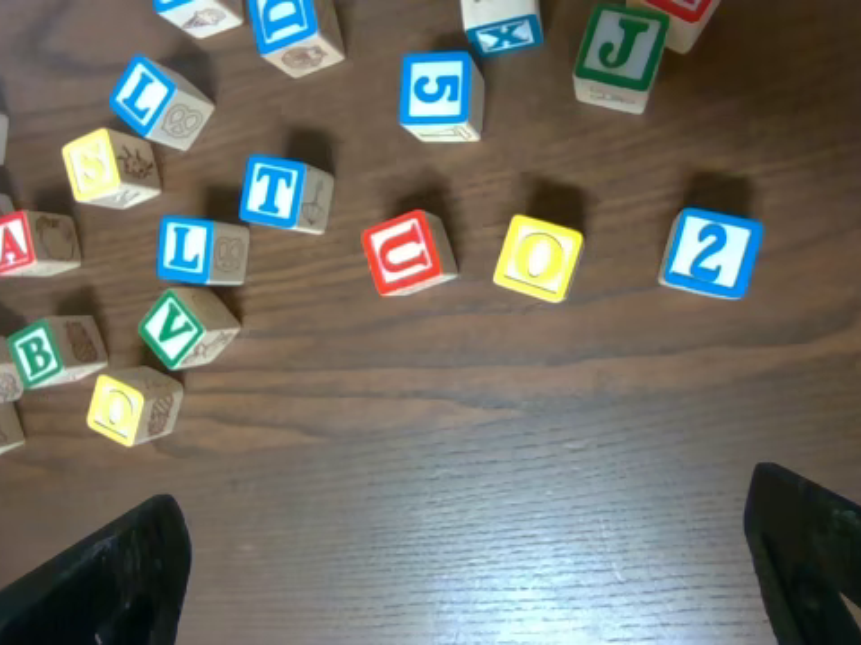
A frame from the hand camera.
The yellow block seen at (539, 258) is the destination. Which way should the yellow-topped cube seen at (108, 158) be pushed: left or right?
Right
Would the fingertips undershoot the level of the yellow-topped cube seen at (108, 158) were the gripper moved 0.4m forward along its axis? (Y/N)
N
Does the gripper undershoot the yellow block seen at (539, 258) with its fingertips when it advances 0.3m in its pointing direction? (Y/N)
N
